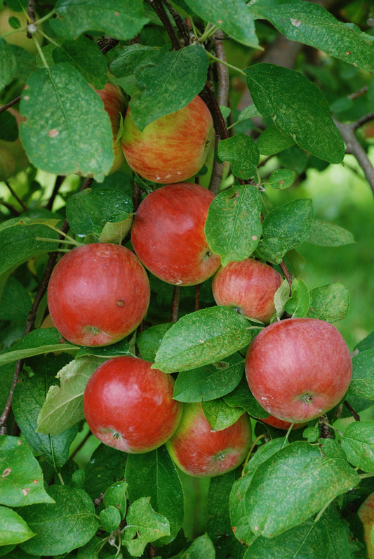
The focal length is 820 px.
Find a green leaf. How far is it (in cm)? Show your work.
Location: (66, 124)
Edge pixels: (39, 69), (98, 180)
Size in the image = sqrt((98 - 39)^2 + (180 - 69)^2) = 126 px
Actual size ≈ 7.7 cm
Distance from the camera = focal length * actual size / size in the image = 820 * 7.7 / 126 = 50.1 cm
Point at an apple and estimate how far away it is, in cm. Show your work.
Location: (299, 368)
Edge pixels: (250, 386), (348, 350)
Size in the image = sqrt((348 - 250)^2 + (386 - 350)^2) = 104 px
Actual size ≈ 7.2 cm
Distance from the camera = focal length * actual size / size in the image = 820 * 7.2 / 104 = 56.8 cm
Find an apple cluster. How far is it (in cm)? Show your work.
Location: (185, 258)
Edge pixels: (101, 93), (241, 461)
Size in the image = sqrt((241 - 101)^2 + (461 - 93)^2) = 394 px
Actual size ≈ 29.3 cm
Distance from the camera = focal length * actual size / size in the image = 820 * 29.3 / 394 = 61.0 cm
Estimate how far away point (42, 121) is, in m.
0.51
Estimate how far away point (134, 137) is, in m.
0.61
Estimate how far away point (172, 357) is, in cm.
55.3
